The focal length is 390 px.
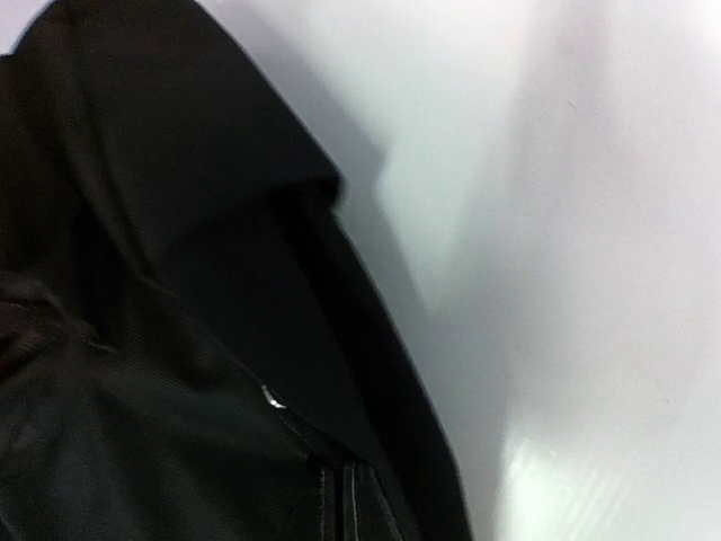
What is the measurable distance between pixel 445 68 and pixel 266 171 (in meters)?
0.090

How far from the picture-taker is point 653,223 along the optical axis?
0.355 ft

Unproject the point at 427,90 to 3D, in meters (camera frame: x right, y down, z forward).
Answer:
(0.032, -0.077, 0.151)

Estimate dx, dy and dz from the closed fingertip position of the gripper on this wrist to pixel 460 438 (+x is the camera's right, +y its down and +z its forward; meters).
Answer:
(0.041, 0.016, 0.048)

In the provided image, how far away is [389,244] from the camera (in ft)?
0.521

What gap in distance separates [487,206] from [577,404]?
82 mm

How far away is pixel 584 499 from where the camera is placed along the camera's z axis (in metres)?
0.115

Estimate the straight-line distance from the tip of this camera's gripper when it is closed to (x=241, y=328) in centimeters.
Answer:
5.0

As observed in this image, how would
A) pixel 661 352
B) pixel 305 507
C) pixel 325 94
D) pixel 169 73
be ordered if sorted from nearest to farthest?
pixel 305 507 → pixel 661 352 → pixel 169 73 → pixel 325 94

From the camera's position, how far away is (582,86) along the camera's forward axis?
0.119m

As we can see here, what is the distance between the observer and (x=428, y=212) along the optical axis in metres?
0.151

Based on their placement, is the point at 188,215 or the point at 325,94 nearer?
the point at 188,215

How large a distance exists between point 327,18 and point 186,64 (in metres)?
0.087

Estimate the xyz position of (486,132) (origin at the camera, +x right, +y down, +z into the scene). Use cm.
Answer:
(5.2, -5.4, 13.9)

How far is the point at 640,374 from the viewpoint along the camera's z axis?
109mm

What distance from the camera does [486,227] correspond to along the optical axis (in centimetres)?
14.0

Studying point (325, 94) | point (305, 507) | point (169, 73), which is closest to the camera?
point (305, 507)

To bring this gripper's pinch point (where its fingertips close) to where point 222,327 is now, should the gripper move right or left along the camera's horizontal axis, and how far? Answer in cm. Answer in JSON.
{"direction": "left", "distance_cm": 3.8}

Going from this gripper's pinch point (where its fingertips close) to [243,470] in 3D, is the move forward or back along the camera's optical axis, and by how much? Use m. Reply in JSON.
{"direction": "forward", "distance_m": 0.034}

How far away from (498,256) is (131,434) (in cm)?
16.3

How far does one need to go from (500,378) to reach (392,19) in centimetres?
16.6

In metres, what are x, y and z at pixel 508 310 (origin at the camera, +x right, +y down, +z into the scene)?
(0.058, 0.014, 0.135)

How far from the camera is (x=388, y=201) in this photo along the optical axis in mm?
160

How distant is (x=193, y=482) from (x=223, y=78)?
158 mm

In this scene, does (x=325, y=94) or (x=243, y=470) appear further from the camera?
(x=325, y=94)

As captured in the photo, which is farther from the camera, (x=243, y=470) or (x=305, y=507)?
(x=243, y=470)

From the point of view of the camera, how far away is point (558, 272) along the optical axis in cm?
12.6
